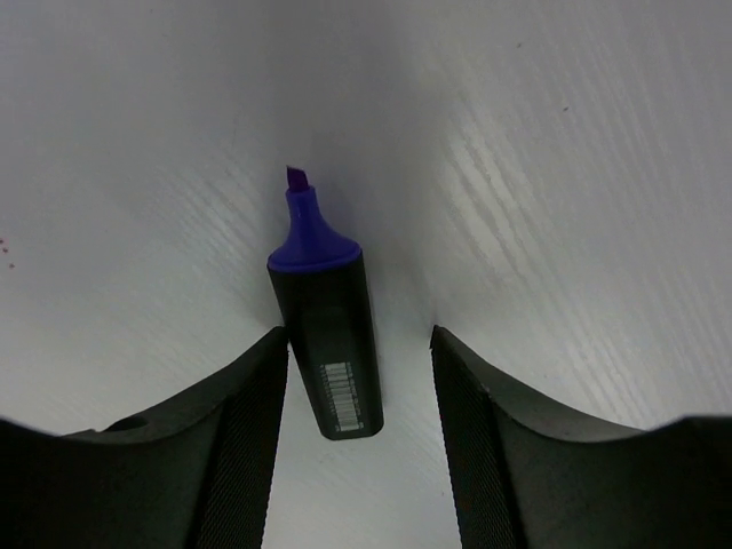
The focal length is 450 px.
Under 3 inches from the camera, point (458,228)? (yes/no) No.
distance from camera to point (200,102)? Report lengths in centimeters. 11.6 centimeters.
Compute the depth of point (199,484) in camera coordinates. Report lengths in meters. 0.068 meters.
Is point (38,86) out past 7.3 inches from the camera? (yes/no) No.
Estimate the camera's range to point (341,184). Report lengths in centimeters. 12.7 centimeters.
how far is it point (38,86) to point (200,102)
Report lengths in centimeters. 4.1 centimeters.
